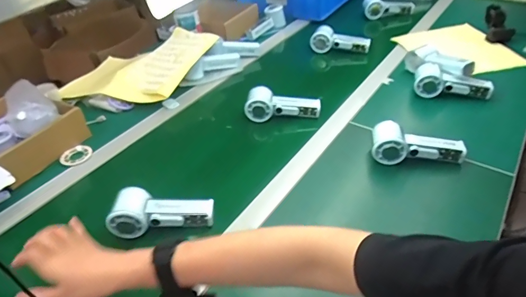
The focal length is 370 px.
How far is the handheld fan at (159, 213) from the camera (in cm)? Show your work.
Opposite edges: (106, 215), (213, 215)
Physical span ≈ 16.2 cm
Span in pixels = 213 - 106 = 107 px
Depth = focal length × physical span / span in pixels = 370 × 16.2 / 107 = 56.0 cm
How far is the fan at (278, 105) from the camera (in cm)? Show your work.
Opposite edges: (246, 100), (318, 117)
Physical span ≈ 15.1 cm
Span in pixels = √((318 - 246)² + (117 - 100)²) = 74 px
Depth = focal length × physical span / span in pixels = 370 × 15.1 / 74 = 75.5 cm
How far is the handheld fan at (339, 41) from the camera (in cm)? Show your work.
Opposite edges: (309, 39), (371, 39)
Physical span ≈ 16.1 cm
Span in pixels = 371 - 309 = 62 px
Depth = focal length × physical span / span in pixels = 370 × 16.1 / 62 = 96.1 cm
